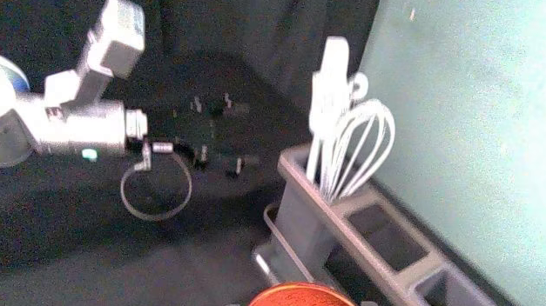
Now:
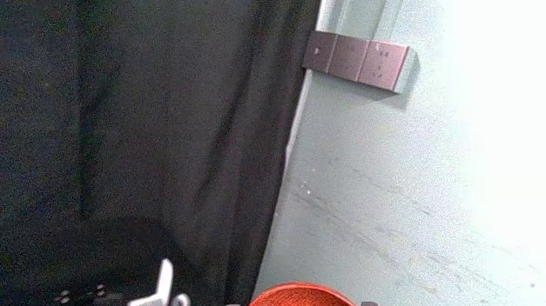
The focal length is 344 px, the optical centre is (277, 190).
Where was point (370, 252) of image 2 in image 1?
[486, 80]
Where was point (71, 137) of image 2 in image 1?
out of view
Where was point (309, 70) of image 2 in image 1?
out of view
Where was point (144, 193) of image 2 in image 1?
[226, 20]
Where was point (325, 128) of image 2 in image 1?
out of view
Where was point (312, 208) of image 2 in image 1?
[415, 33]
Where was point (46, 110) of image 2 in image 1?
out of view
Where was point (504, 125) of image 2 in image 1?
out of view
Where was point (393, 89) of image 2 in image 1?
out of view
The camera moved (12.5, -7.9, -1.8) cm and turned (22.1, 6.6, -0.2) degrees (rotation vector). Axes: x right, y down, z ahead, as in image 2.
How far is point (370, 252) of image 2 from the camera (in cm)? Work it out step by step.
Match in image 1: (486, 80)
Lens distortion: small
Corrected for the turn = (486, 80) rotated by (-22.1, -6.6, 0.2) degrees = (428, 219)
Parallax in x = 428 − 370 = 58 px
Pixels from centre = 428 − 277 = 151 px
Depth = (focal length × move right − pixels from centre × move ahead) ÷ parallax = (344 × 12.5 − 151 × (-1.8)) ÷ 58 = (4300 − (-271.8)) ÷ 58 = 4571.8 ÷ 58 = 78.8 cm
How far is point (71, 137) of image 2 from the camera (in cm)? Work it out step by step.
Match in image 1: out of view, so can't triangulate
Depth ≈ 71.2 cm
